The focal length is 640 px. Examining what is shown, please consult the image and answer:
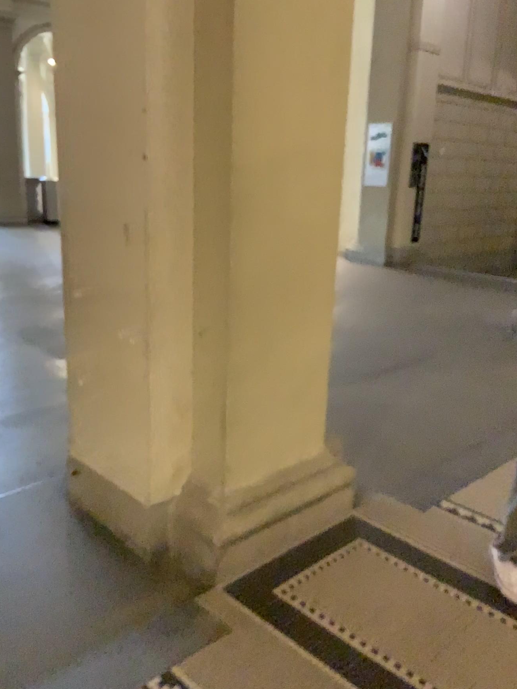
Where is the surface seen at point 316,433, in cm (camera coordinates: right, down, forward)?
(23, 35, 254)

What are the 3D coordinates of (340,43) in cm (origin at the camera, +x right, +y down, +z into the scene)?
(27, -100, 213)

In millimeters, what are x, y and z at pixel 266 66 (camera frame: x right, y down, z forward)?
(24, -851, 1959)

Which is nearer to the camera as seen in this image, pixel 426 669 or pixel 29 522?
pixel 426 669

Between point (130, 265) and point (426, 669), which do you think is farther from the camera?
point (130, 265)

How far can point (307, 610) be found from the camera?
204cm

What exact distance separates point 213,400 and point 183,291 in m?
0.38

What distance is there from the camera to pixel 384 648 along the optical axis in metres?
1.89

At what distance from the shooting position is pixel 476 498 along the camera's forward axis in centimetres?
272

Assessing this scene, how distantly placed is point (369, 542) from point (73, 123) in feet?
6.11

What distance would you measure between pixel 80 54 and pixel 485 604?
223cm

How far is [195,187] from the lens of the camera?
2.06 meters

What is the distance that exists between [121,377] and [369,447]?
1586mm

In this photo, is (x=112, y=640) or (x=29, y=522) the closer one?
(x=112, y=640)

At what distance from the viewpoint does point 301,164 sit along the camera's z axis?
2155 mm

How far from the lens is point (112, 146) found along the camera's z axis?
2047 mm

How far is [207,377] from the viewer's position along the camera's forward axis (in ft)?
7.05

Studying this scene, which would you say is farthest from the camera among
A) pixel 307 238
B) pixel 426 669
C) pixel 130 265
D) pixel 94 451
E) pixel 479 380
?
pixel 479 380

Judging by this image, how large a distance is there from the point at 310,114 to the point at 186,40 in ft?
1.52

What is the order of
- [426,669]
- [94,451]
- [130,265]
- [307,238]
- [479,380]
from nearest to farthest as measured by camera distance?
[426,669]
[130,265]
[307,238]
[94,451]
[479,380]

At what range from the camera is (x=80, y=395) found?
247 cm

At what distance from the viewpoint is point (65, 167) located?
227 cm

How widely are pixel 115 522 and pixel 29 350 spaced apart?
2.53 meters
